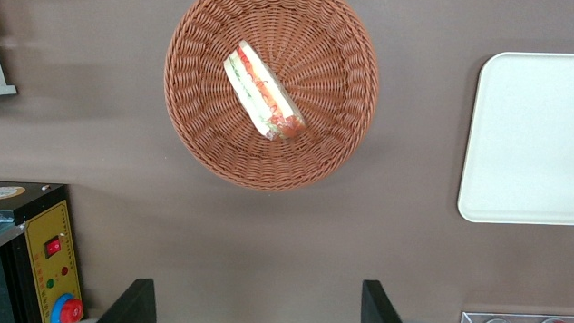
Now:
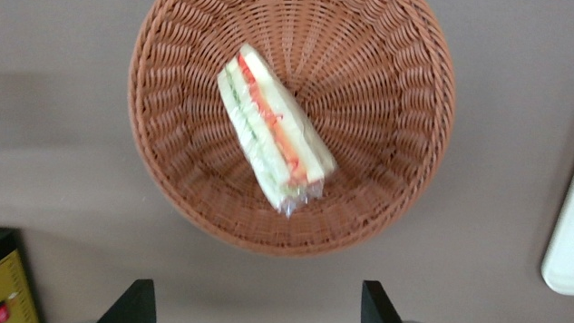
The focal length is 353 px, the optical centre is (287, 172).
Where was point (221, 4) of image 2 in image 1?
[227, 15]
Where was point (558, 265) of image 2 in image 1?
[469, 202]
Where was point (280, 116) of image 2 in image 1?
[266, 81]
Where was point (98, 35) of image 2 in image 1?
[141, 37]
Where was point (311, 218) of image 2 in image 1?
[289, 164]
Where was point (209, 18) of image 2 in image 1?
[218, 25]
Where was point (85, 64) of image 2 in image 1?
[130, 57]
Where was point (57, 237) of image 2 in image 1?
[97, 190]
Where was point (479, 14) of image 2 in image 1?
[394, 22]
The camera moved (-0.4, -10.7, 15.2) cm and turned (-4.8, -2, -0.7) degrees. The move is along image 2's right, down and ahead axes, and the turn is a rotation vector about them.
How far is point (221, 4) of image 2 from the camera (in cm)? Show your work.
Match in image 1: (227, 15)
Lens distortion: small
With the camera's turn undone = (227, 15) rotated by (4.8, 2, 0.7) degrees = (240, -22)
Shift in y = -22 - 4 = -26 px
Pixels from centre = -22 - 172 = -194 px
Depth = (focal length * move down - pixels from centre * move ahead) / shift = (353 * (-10.7) - (-194) * 15.2) / (-26) = (-3777.1 - (-2948.8)) / (-26) = -828.3 / (-26) = 31.9 cm
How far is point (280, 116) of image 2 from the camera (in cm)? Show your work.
Match in image 1: (266, 81)
Lens distortion: small
With the camera's turn undone = (266, 81) rotated by (4.8, 2, 0.7) degrees = (279, 49)
Shift in y = 49 - 116 = -67 px
Pixels from centre = 49 - 172 = -123 px
Depth = (focal length * move down - pixels from centre * move ahead) / shift = (353 * (-10.7) - (-123) * 15.2) / (-67) = (-3777.1 - (-1869.6)) / (-67) = -1907.5 / (-67) = 28.5 cm
